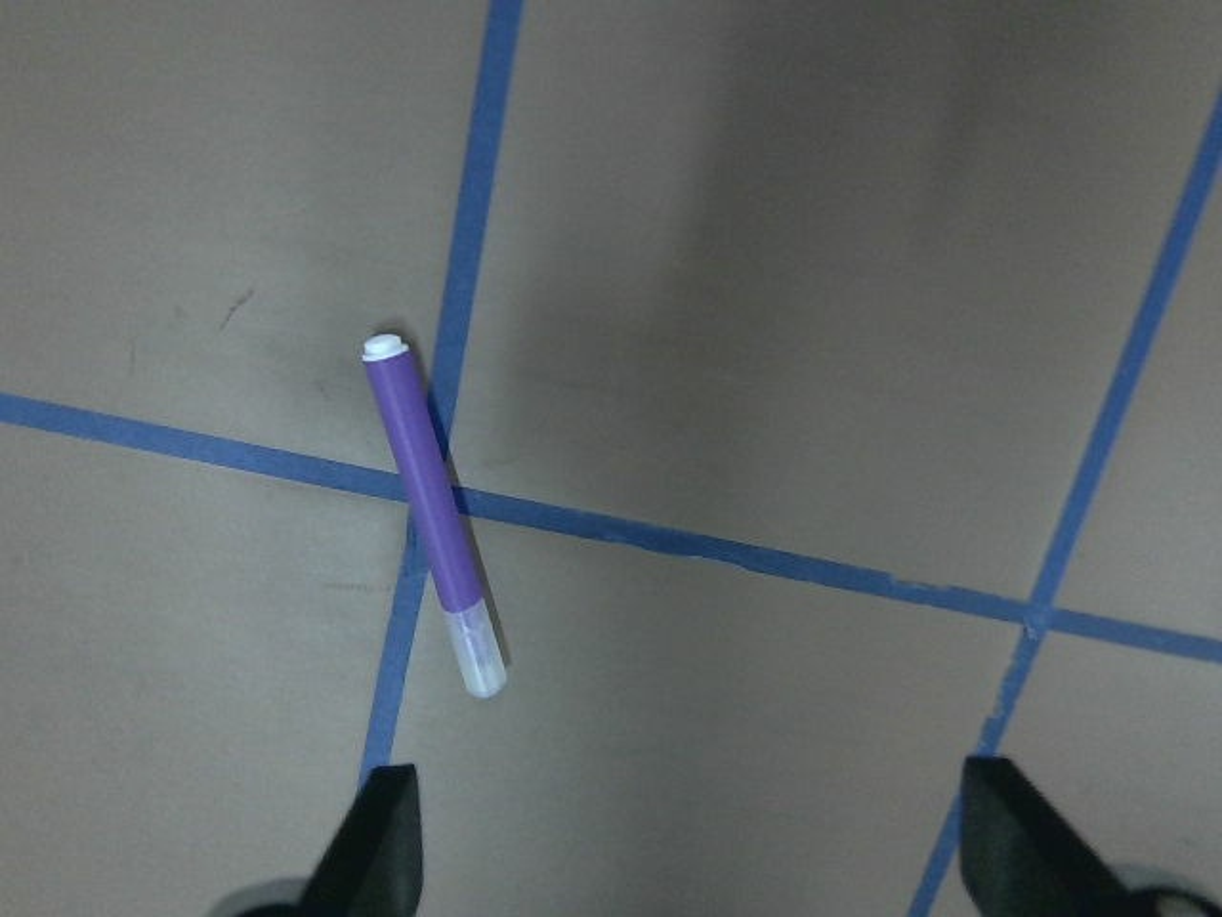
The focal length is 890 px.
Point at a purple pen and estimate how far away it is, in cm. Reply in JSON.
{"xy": [392, 373], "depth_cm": 29.0}
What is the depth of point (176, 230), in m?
0.279
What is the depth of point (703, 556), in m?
0.327
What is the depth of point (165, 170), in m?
0.273
